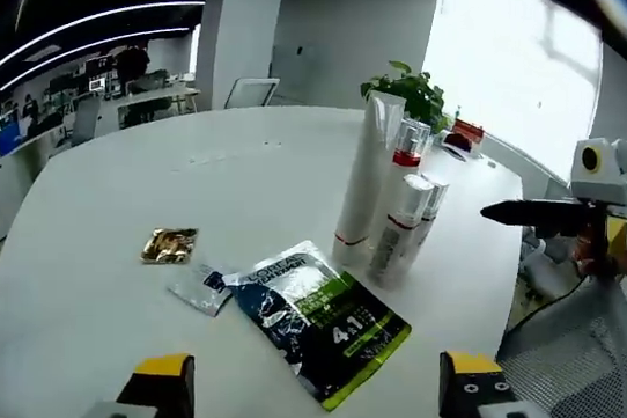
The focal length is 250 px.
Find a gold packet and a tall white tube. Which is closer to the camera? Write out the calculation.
Gold packet: pixel (170, 246), depth ≈ 25.9 cm
Tall white tube: pixel (384, 112), depth ≈ 17.9 cm
Comparison: 17.9 < 25.9
Answer: tall white tube
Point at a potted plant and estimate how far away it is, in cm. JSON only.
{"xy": [425, 102], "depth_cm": 76.6}
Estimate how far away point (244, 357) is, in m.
0.181
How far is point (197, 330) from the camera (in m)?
0.190
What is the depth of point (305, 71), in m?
2.711
